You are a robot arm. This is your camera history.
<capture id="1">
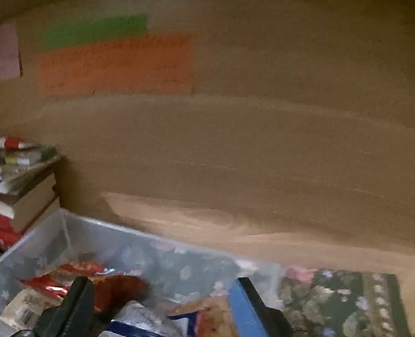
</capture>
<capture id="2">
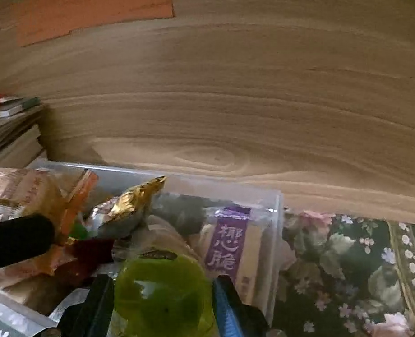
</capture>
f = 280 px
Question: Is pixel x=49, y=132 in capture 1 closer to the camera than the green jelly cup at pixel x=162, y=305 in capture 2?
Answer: no

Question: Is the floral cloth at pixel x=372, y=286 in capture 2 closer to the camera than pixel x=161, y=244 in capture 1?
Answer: yes

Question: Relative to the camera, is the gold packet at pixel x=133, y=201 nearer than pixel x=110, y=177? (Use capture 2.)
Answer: yes

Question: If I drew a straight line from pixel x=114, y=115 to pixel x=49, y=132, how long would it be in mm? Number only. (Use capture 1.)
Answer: 107

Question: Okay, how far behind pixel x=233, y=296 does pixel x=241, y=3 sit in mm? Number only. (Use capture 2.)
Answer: 121

